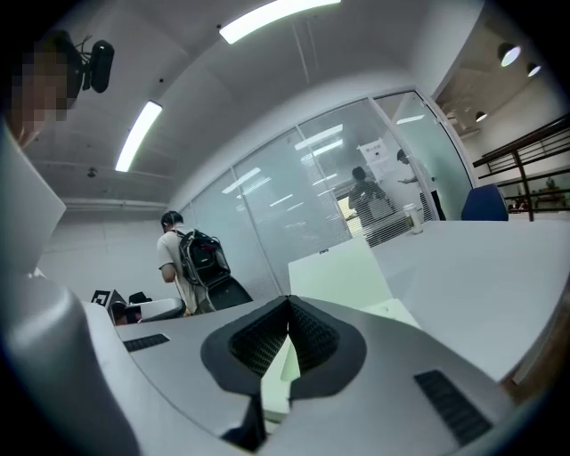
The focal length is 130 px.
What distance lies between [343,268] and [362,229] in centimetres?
113.8

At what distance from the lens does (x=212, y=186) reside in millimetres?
1922

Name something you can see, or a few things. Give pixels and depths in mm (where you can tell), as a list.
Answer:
- backpack [183, 259]
- box [343, 272]: 443 mm
- cup [411, 217]: 675 mm
- chair [485, 204]

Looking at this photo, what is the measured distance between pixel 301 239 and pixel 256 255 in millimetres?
643

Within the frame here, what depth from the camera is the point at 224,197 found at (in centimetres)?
186.0

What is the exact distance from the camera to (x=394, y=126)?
114.4 centimetres

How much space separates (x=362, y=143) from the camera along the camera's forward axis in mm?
1298

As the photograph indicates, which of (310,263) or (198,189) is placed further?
(198,189)

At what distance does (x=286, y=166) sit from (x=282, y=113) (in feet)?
2.76

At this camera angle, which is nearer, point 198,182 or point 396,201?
point 396,201

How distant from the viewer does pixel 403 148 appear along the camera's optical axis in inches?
45.60

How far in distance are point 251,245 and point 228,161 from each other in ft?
4.31

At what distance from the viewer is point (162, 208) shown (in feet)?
7.47

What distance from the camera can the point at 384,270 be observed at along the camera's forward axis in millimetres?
521

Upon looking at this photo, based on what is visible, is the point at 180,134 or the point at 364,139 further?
the point at 180,134

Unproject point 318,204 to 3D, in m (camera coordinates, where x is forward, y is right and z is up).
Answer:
(1.508, 0.352, 0.289)

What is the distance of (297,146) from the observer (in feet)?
4.98

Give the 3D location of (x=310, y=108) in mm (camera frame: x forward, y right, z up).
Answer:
(1436, 305, 1632)
